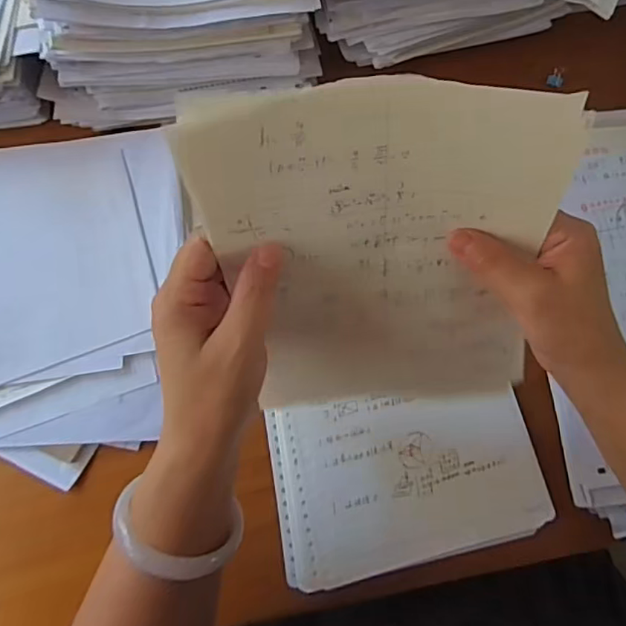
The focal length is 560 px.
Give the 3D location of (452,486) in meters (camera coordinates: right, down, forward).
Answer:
(0.111, 0.131, 0.450)

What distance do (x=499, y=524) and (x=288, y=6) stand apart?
44.8 centimetres

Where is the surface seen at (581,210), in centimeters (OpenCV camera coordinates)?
(23.2, -8.9, 45.1)

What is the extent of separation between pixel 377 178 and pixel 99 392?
1.017 feet

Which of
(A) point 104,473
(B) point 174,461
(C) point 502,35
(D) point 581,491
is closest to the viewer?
(B) point 174,461

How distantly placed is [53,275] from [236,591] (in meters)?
0.296

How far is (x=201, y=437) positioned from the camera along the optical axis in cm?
30.9

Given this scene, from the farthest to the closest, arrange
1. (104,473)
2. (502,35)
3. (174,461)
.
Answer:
(502,35) > (104,473) > (174,461)

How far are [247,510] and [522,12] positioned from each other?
0.506m

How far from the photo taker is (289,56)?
499 millimetres

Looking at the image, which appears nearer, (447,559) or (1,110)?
(447,559)

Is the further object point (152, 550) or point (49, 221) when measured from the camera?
point (49, 221)

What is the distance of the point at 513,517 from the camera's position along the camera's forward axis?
0.440 m

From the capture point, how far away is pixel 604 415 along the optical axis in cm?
32.1

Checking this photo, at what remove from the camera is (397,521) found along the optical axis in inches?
17.70

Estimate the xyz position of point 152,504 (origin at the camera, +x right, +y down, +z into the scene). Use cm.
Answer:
(-8.1, 9.6, 32.5)

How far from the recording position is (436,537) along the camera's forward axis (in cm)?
44.5

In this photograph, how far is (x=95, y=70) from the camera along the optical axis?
50.0 centimetres

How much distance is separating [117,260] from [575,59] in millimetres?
560

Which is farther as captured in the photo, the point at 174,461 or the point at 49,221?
the point at 49,221

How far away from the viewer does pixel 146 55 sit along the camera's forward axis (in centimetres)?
48.7

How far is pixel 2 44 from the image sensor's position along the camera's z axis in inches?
18.88

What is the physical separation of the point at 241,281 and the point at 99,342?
0.249 m
